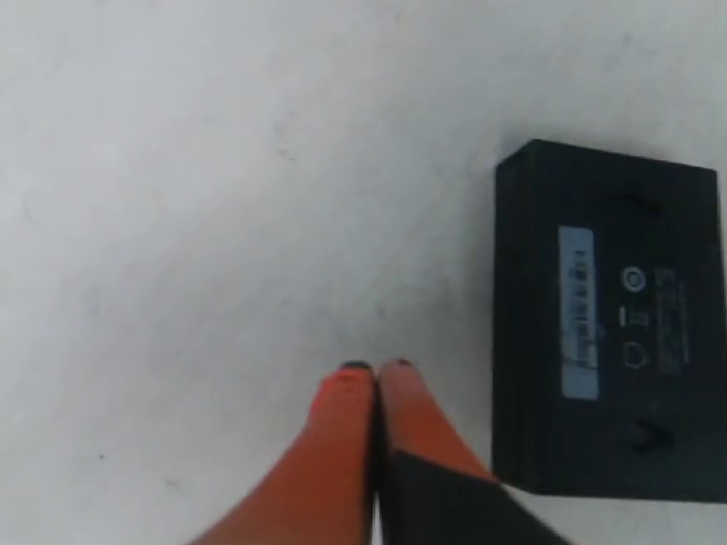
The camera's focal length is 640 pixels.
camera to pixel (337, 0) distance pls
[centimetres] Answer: 17.0 cm
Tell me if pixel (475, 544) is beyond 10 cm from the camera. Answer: no
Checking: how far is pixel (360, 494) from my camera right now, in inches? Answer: 3.0 in
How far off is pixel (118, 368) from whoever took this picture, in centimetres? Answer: 14.2 cm
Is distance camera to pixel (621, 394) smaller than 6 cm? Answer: no
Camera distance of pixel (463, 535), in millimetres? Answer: 68 mm
